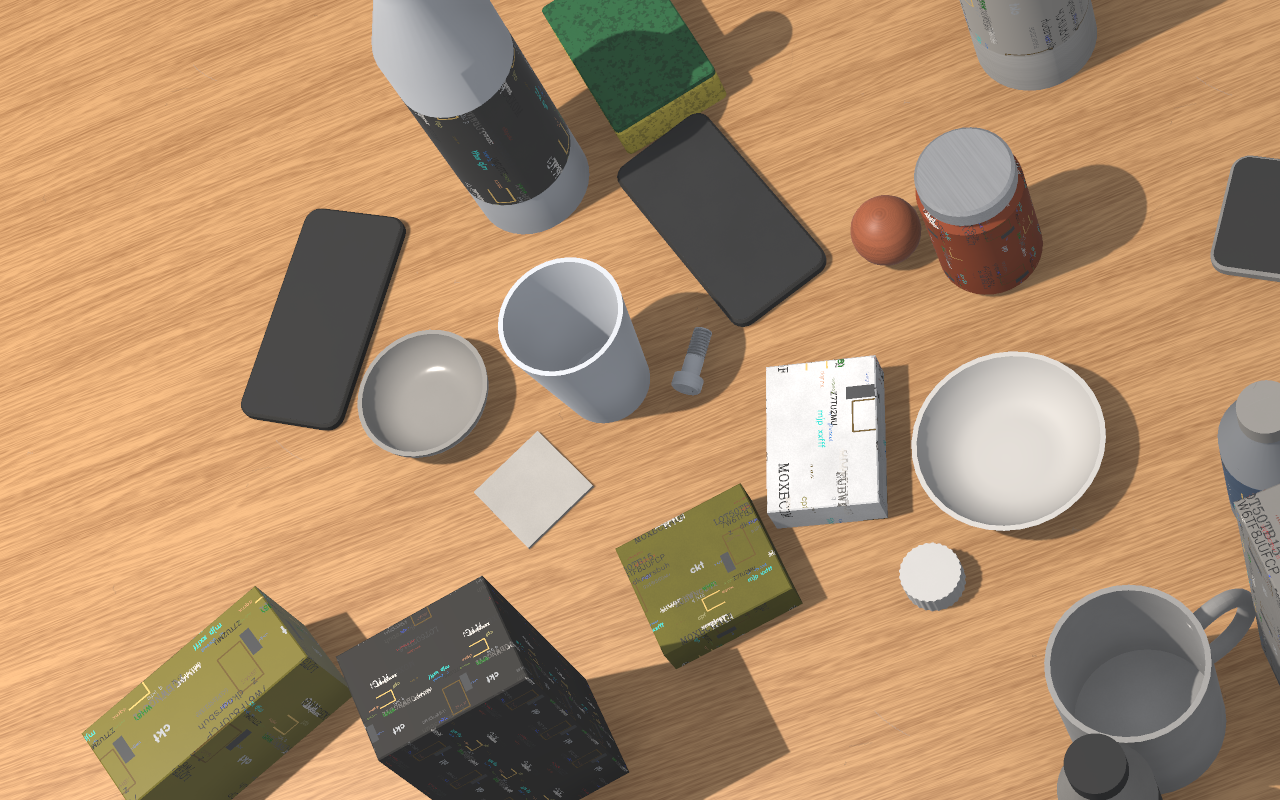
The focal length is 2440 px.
Of the phone @ <721, 219> and the point at <1206, 667>, the one in front from the camera's view is the point at <1206, 667>.
Given the bowl @ <1008, 441> and the point at <1197, 706>, the farther one from the lens is the bowl @ <1008, 441>.
The distance from the phone @ <721, 219> to the cup @ <570, 332> is 0.12 m.
